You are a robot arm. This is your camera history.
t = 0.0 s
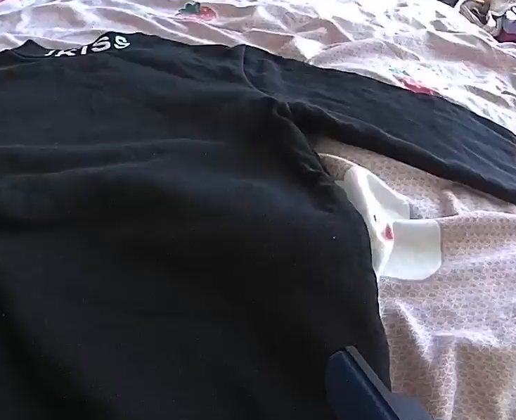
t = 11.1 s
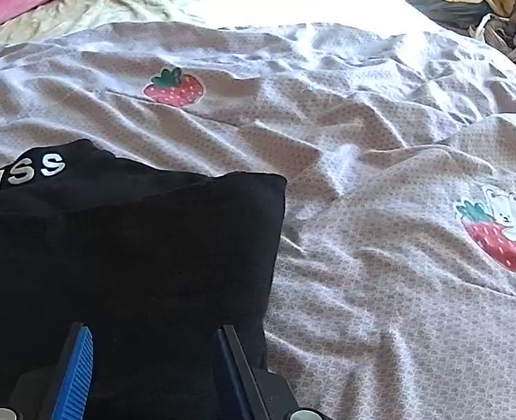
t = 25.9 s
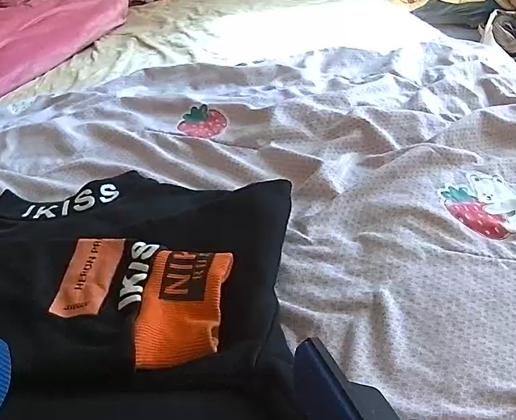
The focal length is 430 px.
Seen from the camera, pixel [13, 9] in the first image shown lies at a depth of 0.620m.
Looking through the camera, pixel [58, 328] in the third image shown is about 0.250m away.
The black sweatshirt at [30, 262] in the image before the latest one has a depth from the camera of 0.217m.
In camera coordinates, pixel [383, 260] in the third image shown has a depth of 0.294m.
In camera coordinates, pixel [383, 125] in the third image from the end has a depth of 0.334m.
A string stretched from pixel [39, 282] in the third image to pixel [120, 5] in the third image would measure 1.041m.
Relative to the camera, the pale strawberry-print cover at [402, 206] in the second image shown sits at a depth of 0.281m.
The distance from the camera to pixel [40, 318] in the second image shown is 0.193m.
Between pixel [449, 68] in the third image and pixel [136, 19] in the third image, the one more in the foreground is pixel [449, 68] in the third image.
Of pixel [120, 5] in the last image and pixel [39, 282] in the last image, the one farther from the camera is pixel [120, 5] in the last image.
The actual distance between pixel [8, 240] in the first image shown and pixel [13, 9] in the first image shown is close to 0.630m.
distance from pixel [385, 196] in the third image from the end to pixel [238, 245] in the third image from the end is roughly 0.105m
